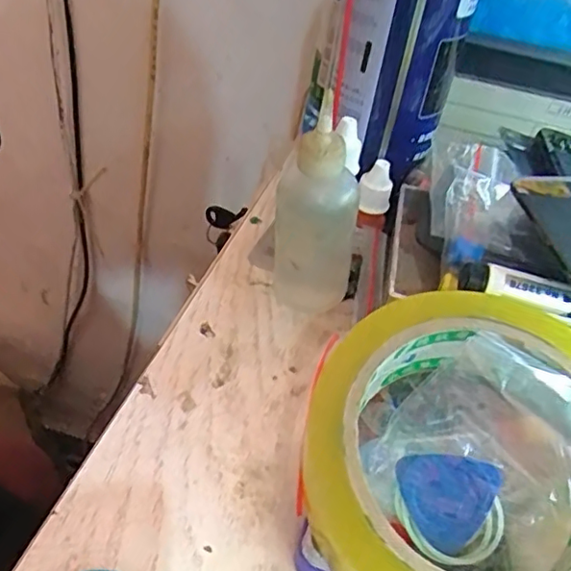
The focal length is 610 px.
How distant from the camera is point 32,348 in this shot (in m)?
0.939

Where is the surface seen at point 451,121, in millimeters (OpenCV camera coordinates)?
(109, -108, 398)

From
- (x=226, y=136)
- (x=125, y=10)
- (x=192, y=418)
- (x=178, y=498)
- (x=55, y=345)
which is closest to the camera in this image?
(x=178, y=498)

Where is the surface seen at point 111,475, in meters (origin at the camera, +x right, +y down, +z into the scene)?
(-0.062, 0.067, 0.214)

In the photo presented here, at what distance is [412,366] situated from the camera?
0.214 metres

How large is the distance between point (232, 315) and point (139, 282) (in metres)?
0.507

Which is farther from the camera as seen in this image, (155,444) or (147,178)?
(147,178)

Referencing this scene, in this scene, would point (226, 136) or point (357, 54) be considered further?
point (226, 136)

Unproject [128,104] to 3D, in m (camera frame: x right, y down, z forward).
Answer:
(-0.158, -0.183, 0.611)

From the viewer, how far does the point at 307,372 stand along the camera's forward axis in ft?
0.856

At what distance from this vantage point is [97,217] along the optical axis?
720mm

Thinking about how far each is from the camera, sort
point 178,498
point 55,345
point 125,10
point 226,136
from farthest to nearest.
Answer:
1. point 55,345
2. point 226,136
3. point 125,10
4. point 178,498

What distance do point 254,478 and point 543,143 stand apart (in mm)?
221

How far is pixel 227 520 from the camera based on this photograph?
206mm

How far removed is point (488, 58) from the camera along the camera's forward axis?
0.388 metres

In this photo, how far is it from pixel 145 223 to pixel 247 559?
0.560 meters

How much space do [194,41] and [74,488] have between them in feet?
1.552

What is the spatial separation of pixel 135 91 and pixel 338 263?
0.400 metres

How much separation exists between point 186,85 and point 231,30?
75 mm

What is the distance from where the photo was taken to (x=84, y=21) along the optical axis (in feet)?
1.873

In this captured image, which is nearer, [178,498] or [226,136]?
[178,498]

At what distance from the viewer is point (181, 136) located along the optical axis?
2.056 feet

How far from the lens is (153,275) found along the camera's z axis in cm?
75.1
